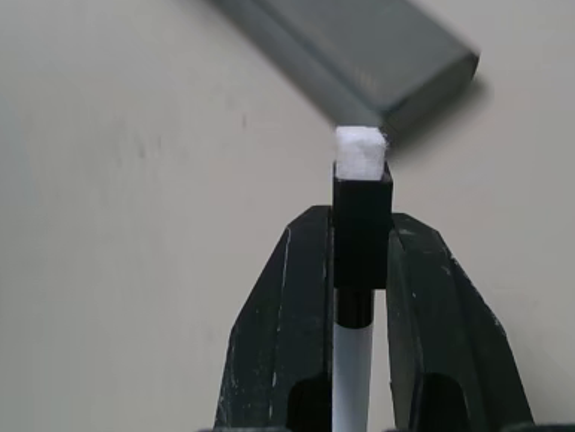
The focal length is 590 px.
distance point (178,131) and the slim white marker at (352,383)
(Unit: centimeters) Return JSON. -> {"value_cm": 14.9}
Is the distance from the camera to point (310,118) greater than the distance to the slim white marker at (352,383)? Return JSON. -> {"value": true}
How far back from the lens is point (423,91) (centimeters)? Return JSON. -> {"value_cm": 22.0}
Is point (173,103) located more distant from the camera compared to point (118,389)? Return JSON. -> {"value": true}
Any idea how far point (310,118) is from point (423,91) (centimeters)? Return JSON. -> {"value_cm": 4.9}
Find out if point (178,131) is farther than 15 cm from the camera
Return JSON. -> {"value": true}
